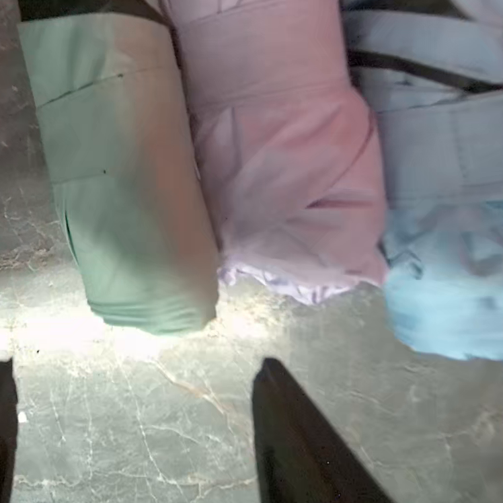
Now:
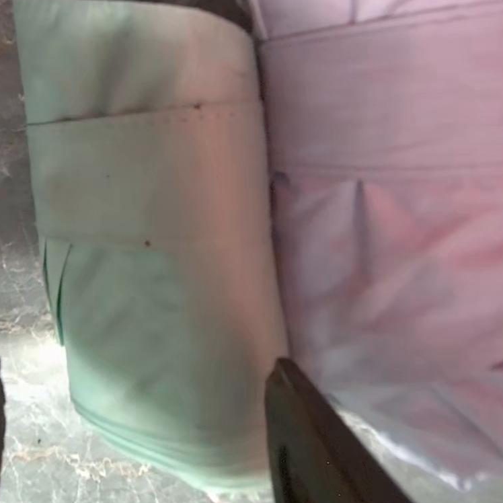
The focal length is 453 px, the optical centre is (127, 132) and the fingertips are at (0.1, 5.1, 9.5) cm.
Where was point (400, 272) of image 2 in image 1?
[255, 157]
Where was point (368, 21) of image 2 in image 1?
[227, 10]
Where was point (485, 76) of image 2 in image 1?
[292, 37]
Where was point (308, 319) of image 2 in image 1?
[216, 203]
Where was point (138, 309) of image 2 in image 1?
[110, 214]
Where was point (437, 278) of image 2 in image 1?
[275, 158]
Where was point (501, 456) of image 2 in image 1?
[324, 266]
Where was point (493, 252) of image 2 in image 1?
[304, 138]
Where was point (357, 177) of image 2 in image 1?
[231, 105]
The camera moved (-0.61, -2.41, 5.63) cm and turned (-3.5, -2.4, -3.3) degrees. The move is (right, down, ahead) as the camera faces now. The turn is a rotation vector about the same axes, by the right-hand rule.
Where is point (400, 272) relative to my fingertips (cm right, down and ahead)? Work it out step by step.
Match in image 1: (255, 157)
Lens distortion: small
Without the rotation = (255, 157) rotated by (3.5, 2.4, 3.3) degrees = (275, 137)
Shift in y = 137 - 272 = -135 px
Pixels from centre = 137 - 132 = 5 px
Depth = (focal length * move down - pixels from centre * move ahead) / shift = (453 * (-2.41) - 5 * 5.63) / (-135) = (-1091.73 - 28.15) / (-135) = -1119.88 / (-135) = 8.3 cm
Right of the camera: about 5.0 cm
Down from the camera: about 2.4 cm
Offset = (right, down, depth) - fingertips = (5.0, 2.4, 8.3) - (0.1, 5.1, 9.5) = (4.9, -2.7, -1.2) cm
Between the fingers? no
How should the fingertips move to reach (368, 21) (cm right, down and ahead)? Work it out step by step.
Match in image 1: (227, 10)
Lens distortion: small
Without the rotation = (227, 10) rotated by (3.5, 2.4, 3.3) degrees = (257, -15)
Shift in x = 257 - 368 = -111 px
Pixels from centre = 257 - 127 = 130 px
Depth = (focal length * move right - pixels from centre * move ahead) / shift = (453 * (-0.61) - 130 * 5.63) / (-111) = (-276.33 - 731.9) / (-111) = -1008.23 / (-111) = 9.1 cm
Right of the camera = (x - centre x) * depth / focal length = (368 - 127) * 9.1 / 453 = 4.8 cm
Down from the camera = (y - centre y) * depth / focal length = (21 - 132) * 9.1 / 453 = -2.2 cm
Offset = (right, down, depth) - fingertips = (4.8, -2.2, 9.1) - (0.1, 5.1, 9.5) = (4.7, -7.3, -0.4) cm
Between the fingers? no
